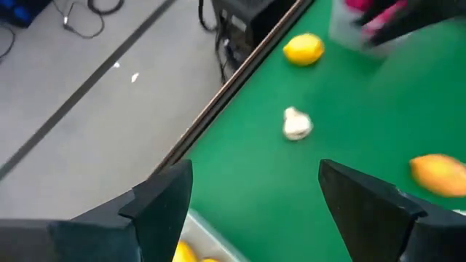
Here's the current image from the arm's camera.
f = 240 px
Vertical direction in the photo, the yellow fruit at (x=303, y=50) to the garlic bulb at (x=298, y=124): down.
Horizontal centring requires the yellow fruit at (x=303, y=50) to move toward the left.
